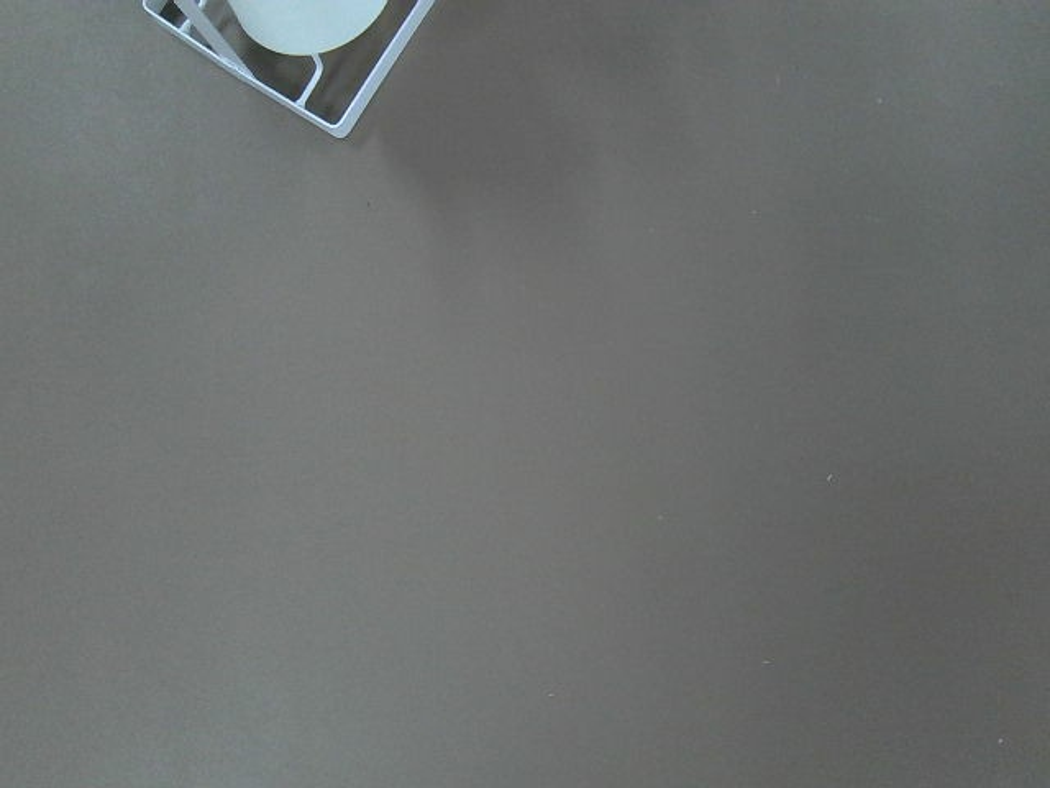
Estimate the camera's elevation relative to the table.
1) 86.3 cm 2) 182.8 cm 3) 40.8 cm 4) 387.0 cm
3
